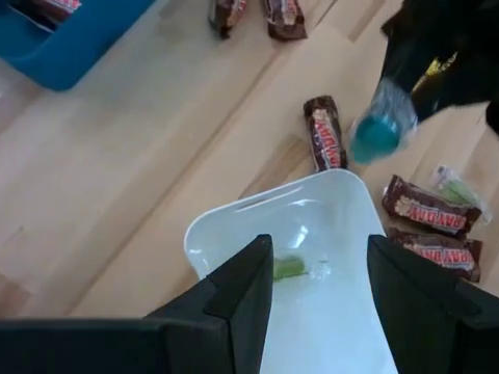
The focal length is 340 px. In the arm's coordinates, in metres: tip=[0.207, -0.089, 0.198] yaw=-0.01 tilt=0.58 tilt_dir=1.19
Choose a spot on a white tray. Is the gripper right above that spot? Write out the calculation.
White tray: pixel (316, 214)
Going straight down, the gripper lands at: (251, 251)
Gap right in the image ≈ 0.060 m
Gap up in the image ≈ 0.035 m
Image right, in the arm's axes = (cos(yaw), sin(yaw)) = (cos(-0.01), sin(-0.01)) = (1.000, -0.010)
Image up, in the arm's axes = (-sin(yaw), cos(yaw)) = (0.010, 1.000)
Move = gap right × image right + gap up × image up = 0.060 × (1.000, -0.010) + 0.035 × (0.010, 1.000) = (0.060, 0.034) m
Target = tip + move = (0.207, -0.089) + (0.060, 0.034) = (0.267, -0.055) m
Length of the move = √(0.060² + 0.034²) = 0.069 m
Lined up (within 0.02 m)? 0.069 ≥ 0.02, so no
